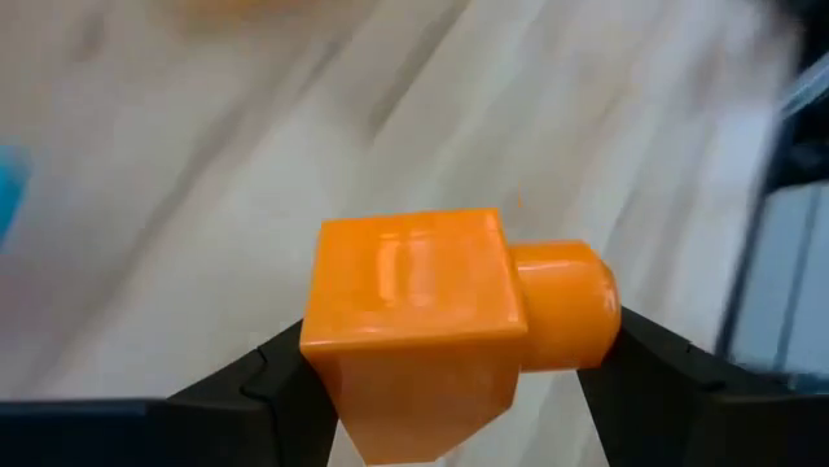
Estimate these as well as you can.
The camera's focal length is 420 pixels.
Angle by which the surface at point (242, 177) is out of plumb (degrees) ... 90
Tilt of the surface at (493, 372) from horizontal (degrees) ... 54
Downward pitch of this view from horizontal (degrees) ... 65
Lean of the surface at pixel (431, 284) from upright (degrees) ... 46
